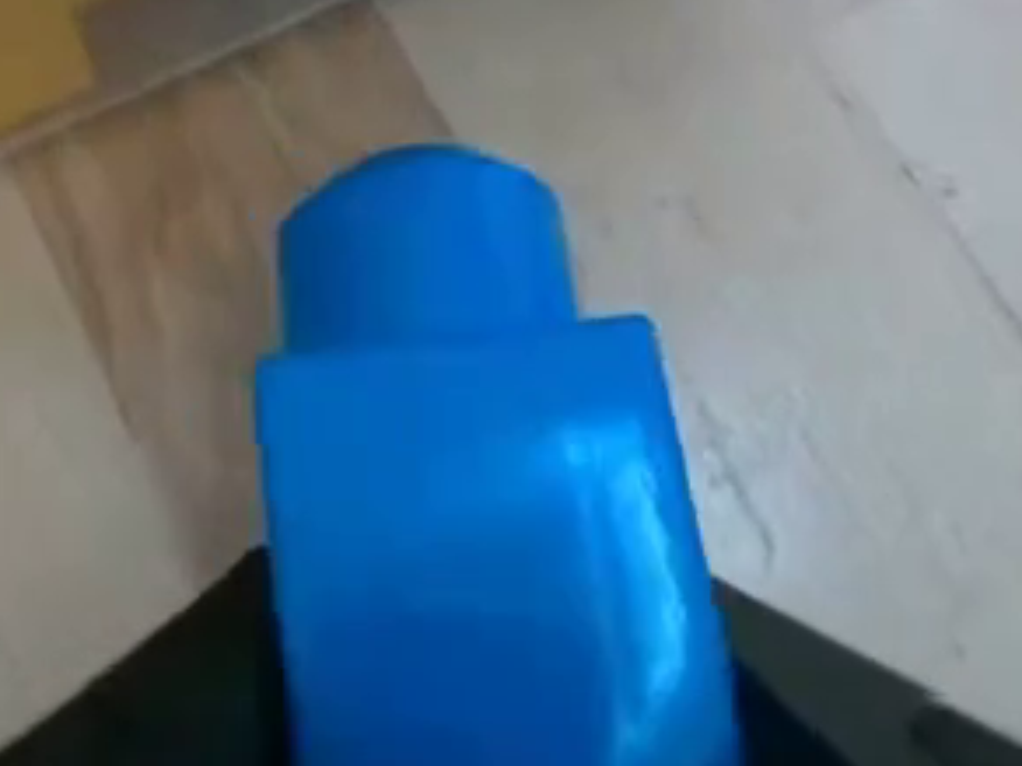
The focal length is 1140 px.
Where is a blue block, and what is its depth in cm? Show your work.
Pixel: (495, 596)
Edge pixels: (266, 530), (686, 473)
Apparent size = sqrt((686 - 266)^2 + (530 - 473)^2) = 424 px
True size ≈ 3.2 cm
Distance = focal length * true size / apparent size = 1140 * 3.2 / 424 = 8.6 cm
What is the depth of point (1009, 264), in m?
0.12
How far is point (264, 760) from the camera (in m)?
0.08
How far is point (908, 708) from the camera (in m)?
0.07
